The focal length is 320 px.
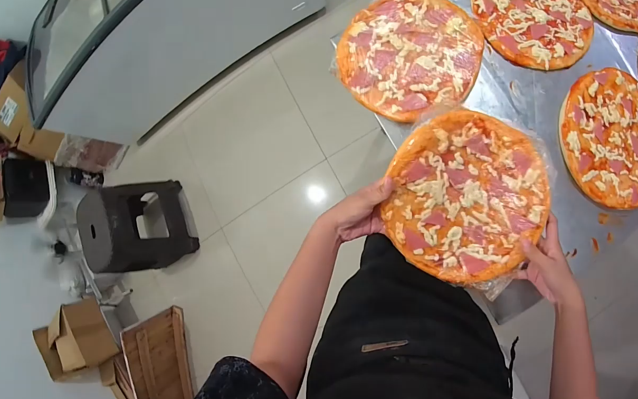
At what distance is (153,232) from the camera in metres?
1.798

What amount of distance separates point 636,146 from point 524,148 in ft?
0.907

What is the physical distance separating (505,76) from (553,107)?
0.103 metres

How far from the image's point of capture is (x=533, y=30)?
422mm

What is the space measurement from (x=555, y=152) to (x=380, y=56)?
1.121 ft

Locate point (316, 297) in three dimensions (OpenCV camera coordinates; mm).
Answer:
(-7, 127, 412)

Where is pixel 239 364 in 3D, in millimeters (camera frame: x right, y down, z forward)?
(-79, 148, 264)

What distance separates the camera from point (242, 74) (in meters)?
1.516

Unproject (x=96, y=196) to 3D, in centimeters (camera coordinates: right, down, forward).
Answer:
(-96.9, -0.7, 115.0)

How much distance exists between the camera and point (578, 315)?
299mm

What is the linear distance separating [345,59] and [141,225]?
170.7cm

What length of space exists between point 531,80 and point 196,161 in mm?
1521

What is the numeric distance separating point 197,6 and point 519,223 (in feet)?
3.963

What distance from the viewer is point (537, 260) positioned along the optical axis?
0.357 m

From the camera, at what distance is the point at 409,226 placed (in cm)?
43.9

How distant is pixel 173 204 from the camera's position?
58.90 inches

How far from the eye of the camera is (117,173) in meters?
1.847

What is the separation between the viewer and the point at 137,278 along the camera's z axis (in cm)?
173.3
